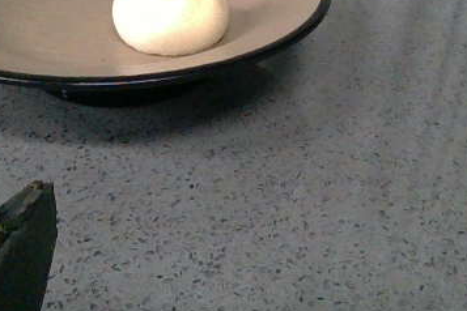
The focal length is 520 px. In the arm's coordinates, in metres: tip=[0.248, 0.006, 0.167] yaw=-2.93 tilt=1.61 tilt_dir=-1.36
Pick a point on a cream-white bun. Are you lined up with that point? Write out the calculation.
Cream-white bun: pixel (170, 8)
Where the gripper would land if it went straight down: below the picture
Error right in the picture ~ -0.030 m
Error up in the picture ~ 0.155 m
Picture right, in the arm's axes = (cos(yaw), sin(yaw)) = (cos(-2.93), sin(-2.93)) = (-0.978, -0.210)
Picture up, in the arm's axes = (-sin(yaw), cos(yaw)) = (0.210, -0.978)
Move = error right * picture right + error up * picture up = -0.030 * (-0.978, -0.210) + 0.155 * (0.210, -0.978) = (0.062, -0.145) m
New position = tip + move = (0.248, 0.006) + (0.062, -0.145) = (0.310, -0.139) m
Distance to move = sqrt(0.062**2 + (-0.145)**2) = 0.158 m
Lined up (within 0.02 m)? 0.158 >= 0.02, so no
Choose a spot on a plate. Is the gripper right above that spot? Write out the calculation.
Plate: pixel (11, 8)
Where the gripper would land if it went straight down: below the picture
Error right in the picture ~ -0.126 m
Error up in the picture ~ 0.201 m
Picture right, in the arm's axes = (cos(yaw), sin(yaw)) = (cos(-2.93), sin(-2.93)) = (-0.978, -0.210)
Picture up, in the arm's axes = (-sin(yaw), cos(yaw)) = (0.210, -0.978)
Move = error right * picture right + error up * picture up = -0.126 * (-0.978, -0.210) + 0.201 * (0.210, -0.978) = (0.165, -0.170) m
New position = tip + move = (0.248, 0.006) + (0.165, -0.170) = (0.413, -0.164) m
Distance to move = sqrt(0.165**2 + (-0.170)**2) = 0.237 m
Lined up (within 0.02 m)? 0.237 >= 0.02, so no
